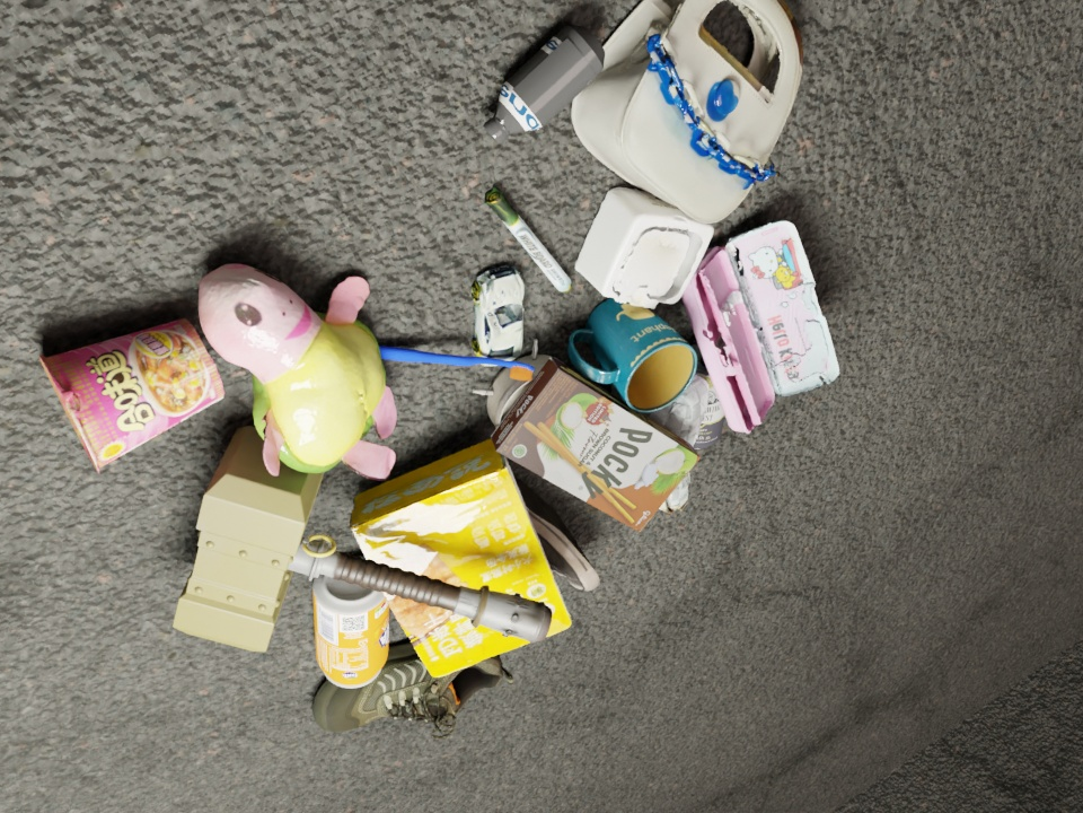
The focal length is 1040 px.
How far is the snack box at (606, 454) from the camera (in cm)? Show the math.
Edges: (513, 395), (668, 496)
Physical size ≈ 18.5 cm
Size in pixels = √((668 − 513)² + (496 − 395)²) = 185 px
Distance = focal length × physical size / size in pixels = 1040 × 18.5 / 185 = 104.0 cm
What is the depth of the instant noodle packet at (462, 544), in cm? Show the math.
Edges: (420, 467), (498, 655)
Physical size ≈ 20.7 cm
Size in pixels = √((498 − 420)² + (655 − 467)²) = 204 px
Distance = focal length × physical size / size in pixels = 1040 × 20.7 / 204 = 105.5 cm
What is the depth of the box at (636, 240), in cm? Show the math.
Edges: (591, 225), (693, 276)
Physical size ≈ 10.9 cm
Size in pixels = √((693 − 591)² + (276 − 225)²) = 114 px
Distance = focal length × physical size / size in pixels = 1040 × 10.9 / 114 = 99.4 cm
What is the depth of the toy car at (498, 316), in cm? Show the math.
Edges: (498, 263), (498, 357)
Physical size ≈ 8.9 cm
Size in pixels = 357 − 263 = 94 px
Distance = focal length × physical size / size in pixels = 1040 × 8.9 / 94 = 98.5 cm
